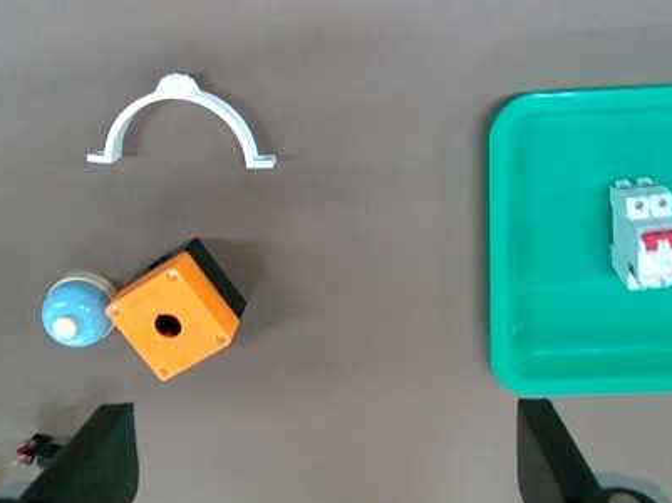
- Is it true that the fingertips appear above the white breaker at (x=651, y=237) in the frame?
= no
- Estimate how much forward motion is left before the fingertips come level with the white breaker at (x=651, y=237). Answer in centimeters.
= 30.5
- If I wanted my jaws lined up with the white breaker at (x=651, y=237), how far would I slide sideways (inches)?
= right 8.6
